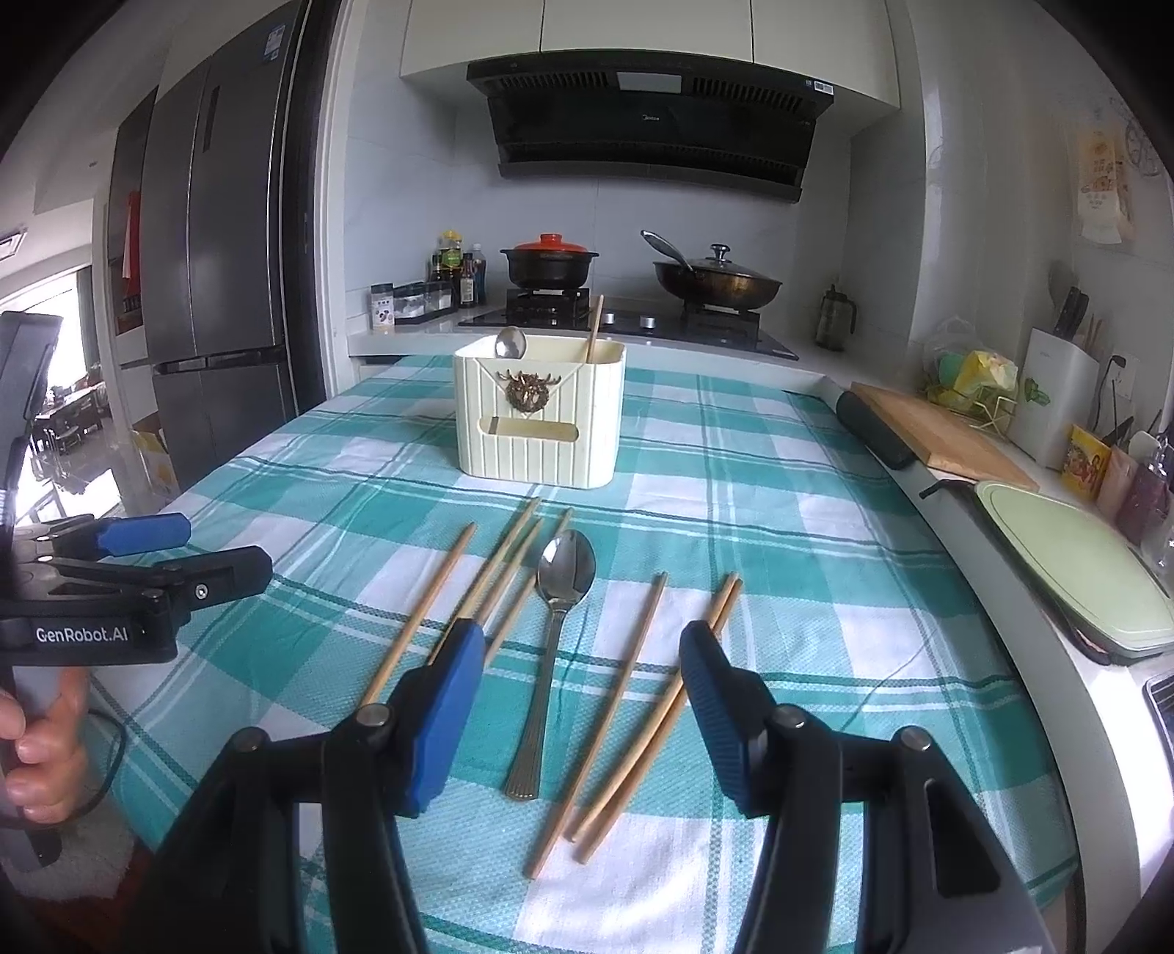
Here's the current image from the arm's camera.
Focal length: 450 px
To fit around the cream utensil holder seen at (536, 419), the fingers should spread 6.3 inches.
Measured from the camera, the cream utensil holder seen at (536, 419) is 16.3 inches away.
